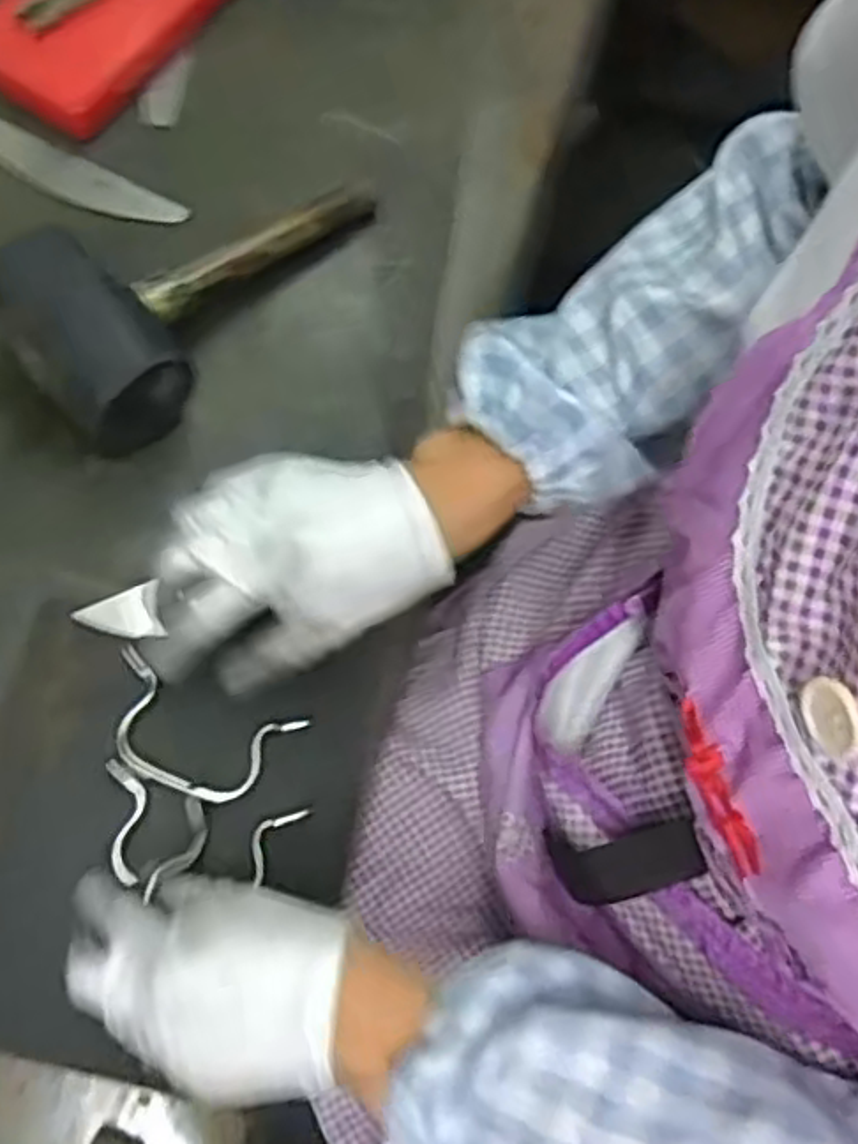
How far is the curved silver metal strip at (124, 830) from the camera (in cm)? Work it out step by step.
Endpoints: (125, 766), (130, 888)
Real size ≈ 5.7 cm
Apparent size = √((130 − 125)² + (888 − 766)²) = 122 px
Focal length ≈ 1010 px
Depth = focal length × real size ÷ apparent size = 1010 × 5.7 ÷ 122 = 47.2 cm
